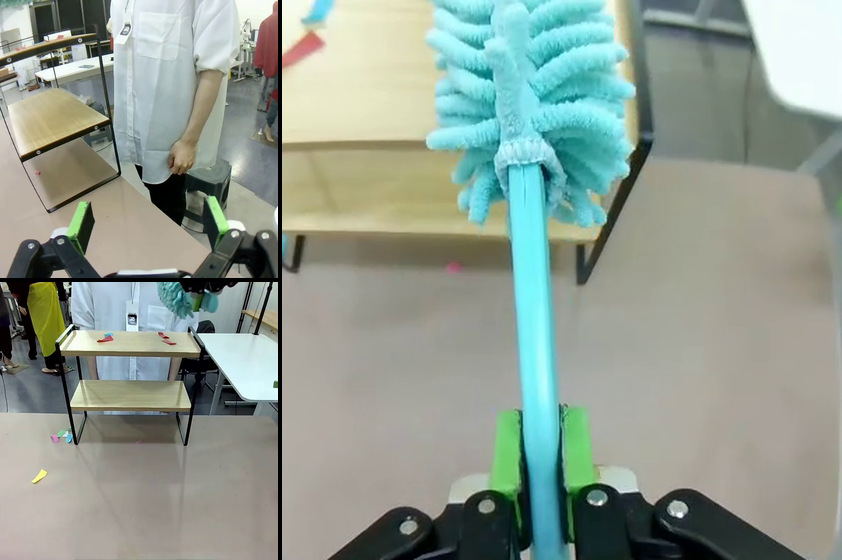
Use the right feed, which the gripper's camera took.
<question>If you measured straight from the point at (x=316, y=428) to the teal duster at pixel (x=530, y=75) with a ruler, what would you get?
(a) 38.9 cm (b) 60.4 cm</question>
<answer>b</answer>
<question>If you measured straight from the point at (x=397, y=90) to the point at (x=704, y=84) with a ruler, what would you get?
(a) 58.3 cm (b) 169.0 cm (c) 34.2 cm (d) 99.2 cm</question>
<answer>b</answer>
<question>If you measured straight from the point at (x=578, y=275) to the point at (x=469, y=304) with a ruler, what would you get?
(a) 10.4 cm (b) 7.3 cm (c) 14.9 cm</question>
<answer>c</answer>
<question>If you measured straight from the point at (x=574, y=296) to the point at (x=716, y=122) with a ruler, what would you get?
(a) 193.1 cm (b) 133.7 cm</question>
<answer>b</answer>
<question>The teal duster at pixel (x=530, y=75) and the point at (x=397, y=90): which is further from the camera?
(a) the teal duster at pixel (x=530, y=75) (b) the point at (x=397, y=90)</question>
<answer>b</answer>
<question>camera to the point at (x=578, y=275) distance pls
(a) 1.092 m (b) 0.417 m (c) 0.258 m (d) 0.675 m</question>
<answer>d</answer>
